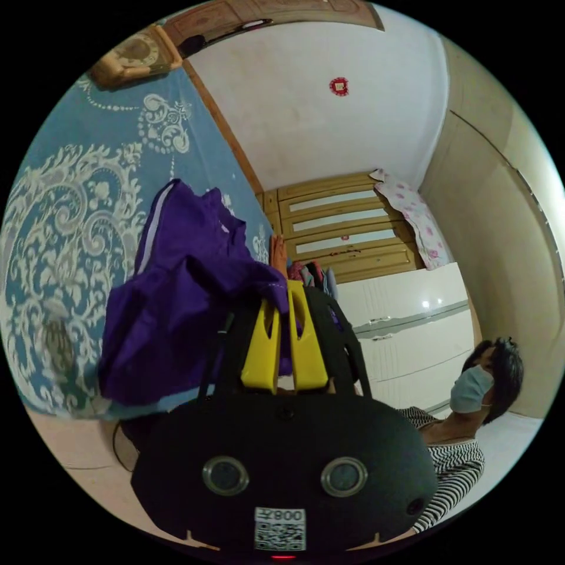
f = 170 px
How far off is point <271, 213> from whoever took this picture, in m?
3.04

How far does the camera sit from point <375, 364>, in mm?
1878

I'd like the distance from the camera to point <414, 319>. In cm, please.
186

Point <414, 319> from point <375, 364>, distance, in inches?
33

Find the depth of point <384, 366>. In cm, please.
184

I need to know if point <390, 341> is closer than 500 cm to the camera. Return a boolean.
true

